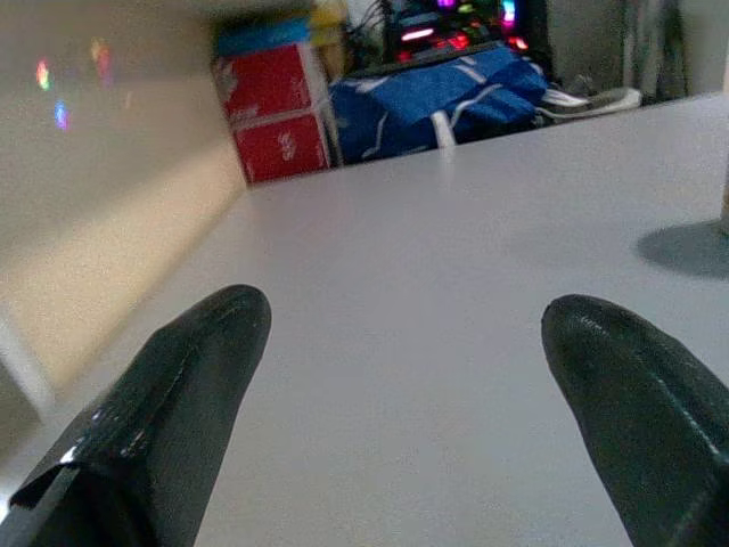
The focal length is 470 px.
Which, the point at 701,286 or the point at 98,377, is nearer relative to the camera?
the point at 701,286

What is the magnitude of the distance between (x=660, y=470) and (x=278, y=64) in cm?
85.2

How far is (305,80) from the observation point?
31.67 inches

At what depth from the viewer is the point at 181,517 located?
0.220ft

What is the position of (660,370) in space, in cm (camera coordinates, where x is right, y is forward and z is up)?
(4.3, 6.8, -1.4)

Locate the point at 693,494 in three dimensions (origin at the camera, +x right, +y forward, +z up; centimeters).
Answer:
(4.3, 6.1, -2.9)

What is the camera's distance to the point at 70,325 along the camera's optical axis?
12.82 inches

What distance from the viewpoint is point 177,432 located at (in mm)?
65

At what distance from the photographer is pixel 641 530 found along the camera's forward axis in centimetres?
7.2

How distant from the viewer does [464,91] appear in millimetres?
795

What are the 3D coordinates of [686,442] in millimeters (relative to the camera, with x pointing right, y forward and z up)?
(43, 62, -23)

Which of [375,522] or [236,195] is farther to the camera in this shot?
[236,195]

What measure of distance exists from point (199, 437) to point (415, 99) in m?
0.792

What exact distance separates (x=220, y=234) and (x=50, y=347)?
29.4 centimetres

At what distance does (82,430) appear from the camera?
5.9 cm

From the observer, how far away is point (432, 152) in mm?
764

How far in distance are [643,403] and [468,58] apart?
0.878 meters

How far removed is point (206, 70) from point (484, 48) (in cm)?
50.5

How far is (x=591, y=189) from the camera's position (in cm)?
44.1

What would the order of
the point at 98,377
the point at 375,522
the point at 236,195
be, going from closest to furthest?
the point at 375,522 → the point at 98,377 → the point at 236,195

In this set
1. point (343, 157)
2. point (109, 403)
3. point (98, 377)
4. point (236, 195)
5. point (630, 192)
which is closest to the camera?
point (109, 403)

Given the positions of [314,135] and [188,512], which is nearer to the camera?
[188,512]

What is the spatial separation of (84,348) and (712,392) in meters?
0.377
